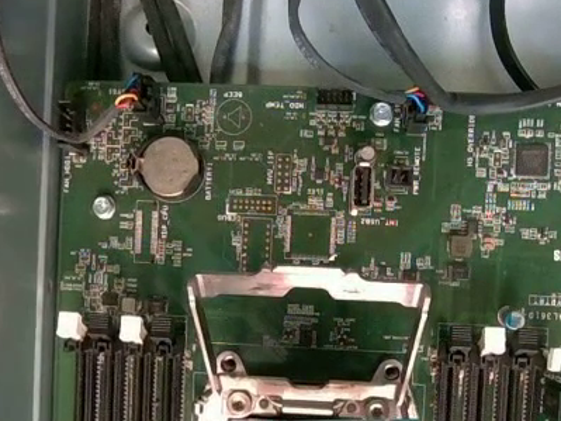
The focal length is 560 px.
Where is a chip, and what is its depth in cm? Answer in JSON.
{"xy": [533, 155], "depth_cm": 18.7}
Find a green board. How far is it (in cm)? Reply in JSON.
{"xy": [513, 178], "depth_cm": 18.8}
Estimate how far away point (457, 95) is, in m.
0.18
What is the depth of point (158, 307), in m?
0.19
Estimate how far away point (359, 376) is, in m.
0.19
